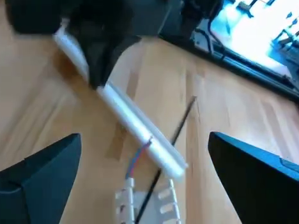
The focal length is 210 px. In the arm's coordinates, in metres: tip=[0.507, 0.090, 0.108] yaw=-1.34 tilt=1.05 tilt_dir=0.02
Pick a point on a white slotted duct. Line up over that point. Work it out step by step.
White slotted duct: at (155, 208)
Going straight down, the gripper lands at: (95, 204)
Offset right in the picture ≈ 0.068 m
Offset up in the picture ≈ 0.001 m
Picture right, in the arm's axes = (cos(yaw), sin(yaw)) = (cos(-1.34), sin(-1.34)) = (0.229, -0.973)
Picture up, in the arm's axes = (-sin(yaw), cos(yaw)) = (0.973, 0.229)
Move = offset right * picture right + offset up * picture up = 0.068 * (0.229, -0.973) + 0.001 * (0.973, 0.229) = (0.017, -0.066) m
Goal = tip + move = (0.507, 0.090) + (0.017, -0.066) = (0.524, 0.024) m
Length of the move = sqrt(0.017^2 + (-0.066)^2) = 0.068 m
Already lined up (within 0.02 m)? 0.068 >= 0.02, so no
